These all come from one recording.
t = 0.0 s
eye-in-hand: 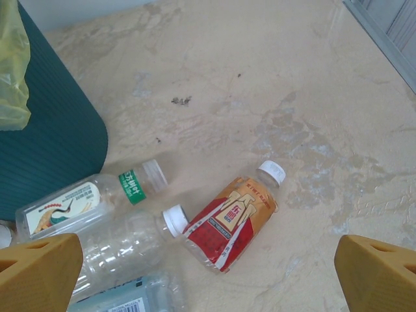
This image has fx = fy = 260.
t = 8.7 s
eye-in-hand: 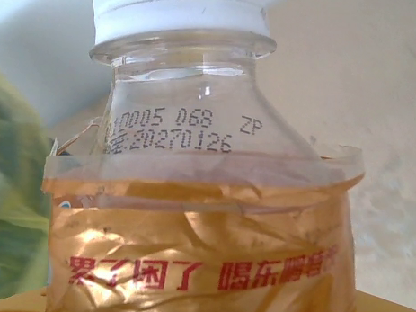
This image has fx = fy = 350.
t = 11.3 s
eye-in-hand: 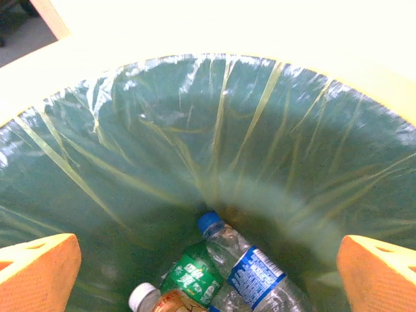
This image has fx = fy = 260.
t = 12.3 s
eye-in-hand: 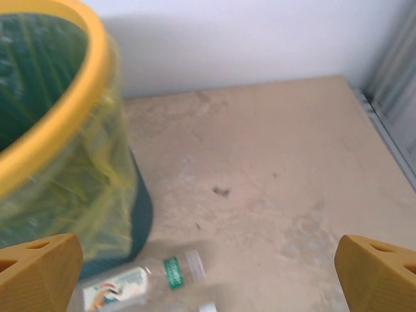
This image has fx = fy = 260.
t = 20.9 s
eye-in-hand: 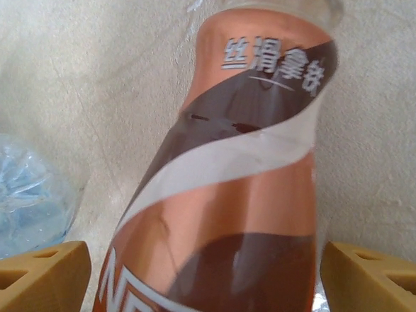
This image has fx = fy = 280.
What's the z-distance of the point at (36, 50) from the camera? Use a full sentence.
The depth of the point at (36, 50) is 0.131 meters.

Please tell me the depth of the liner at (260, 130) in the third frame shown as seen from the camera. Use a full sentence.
The liner at (260, 130) in the third frame shown has a depth from the camera of 0.171 meters.

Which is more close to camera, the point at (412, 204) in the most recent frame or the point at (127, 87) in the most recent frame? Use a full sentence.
In the comparison between the point at (412, 204) in the most recent frame and the point at (127, 87) in the most recent frame, the closer to the camera is the point at (412, 204) in the most recent frame.

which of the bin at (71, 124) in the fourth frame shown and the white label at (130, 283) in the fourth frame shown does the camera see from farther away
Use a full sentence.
Ranking the bin at (71, 124) in the fourth frame shown and the white label at (130, 283) in the fourth frame shown by depth, the farther comes out as the white label.

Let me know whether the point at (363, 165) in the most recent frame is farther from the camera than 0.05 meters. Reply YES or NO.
YES.

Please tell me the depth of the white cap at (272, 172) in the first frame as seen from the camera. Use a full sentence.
From where the picture was taken, the white cap at (272, 172) in the first frame is about 0.282 meters away.

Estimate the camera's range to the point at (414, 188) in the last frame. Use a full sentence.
The point at (414, 188) in the last frame sits 0.084 meters from the camera.

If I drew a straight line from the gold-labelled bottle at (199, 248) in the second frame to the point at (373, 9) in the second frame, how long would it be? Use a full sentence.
A string stretched from the gold-labelled bottle at (199, 248) in the second frame to the point at (373, 9) in the second frame would measure 0.521 meters.

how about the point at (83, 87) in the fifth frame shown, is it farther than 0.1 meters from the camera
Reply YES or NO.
YES.

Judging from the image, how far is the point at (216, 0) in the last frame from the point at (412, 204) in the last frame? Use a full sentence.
The point at (216, 0) in the last frame and the point at (412, 204) in the last frame sit about 0.092 meters from each other.

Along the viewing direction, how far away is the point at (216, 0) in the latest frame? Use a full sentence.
The point at (216, 0) in the latest frame is at a depth of 0.097 meters.

